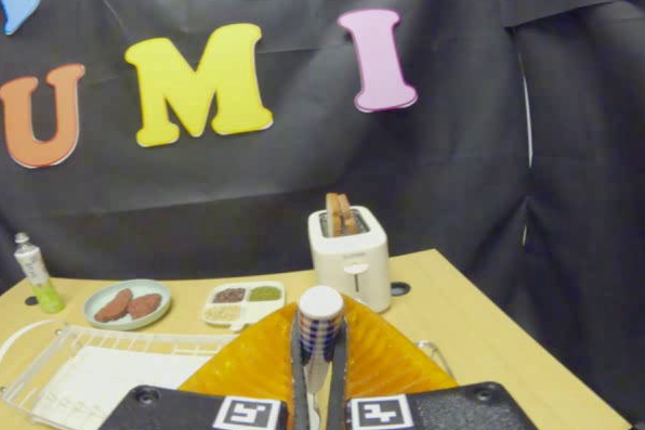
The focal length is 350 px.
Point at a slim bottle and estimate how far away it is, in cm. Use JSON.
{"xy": [28, 252], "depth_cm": 49.6}
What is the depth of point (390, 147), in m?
0.876
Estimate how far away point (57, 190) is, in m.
0.746
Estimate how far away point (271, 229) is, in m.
0.849
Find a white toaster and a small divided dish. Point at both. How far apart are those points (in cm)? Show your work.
White toaster: pixel (350, 256), depth: about 53.2 cm
Small divided dish: pixel (239, 301), depth: about 62.4 cm
Difference across the image: about 24.8 cm
Depth difference = 62.4 - 53.2 = 9.2 cm
Total distance = sqrt(difference across the image^2 + depth difference^2) = sqrt(24.8^2 + 9.2^2) = 26.5 cm
